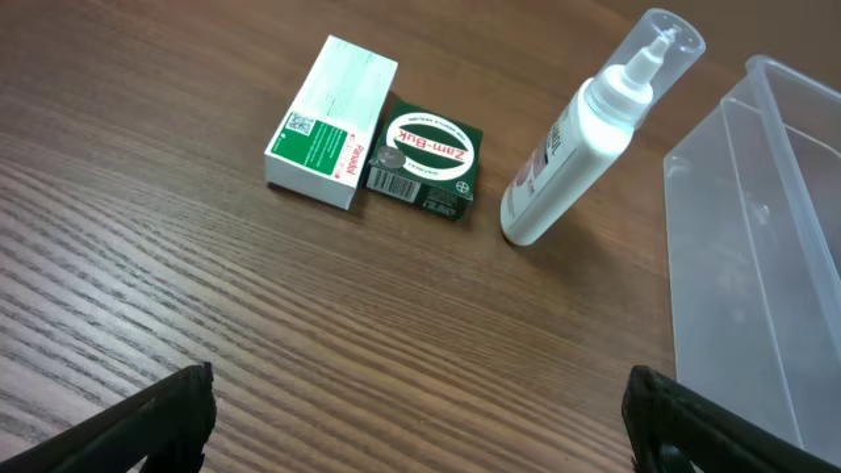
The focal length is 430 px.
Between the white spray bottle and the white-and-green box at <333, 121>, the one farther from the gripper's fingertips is the white-and-green box.
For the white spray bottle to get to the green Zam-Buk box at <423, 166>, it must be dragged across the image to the left.
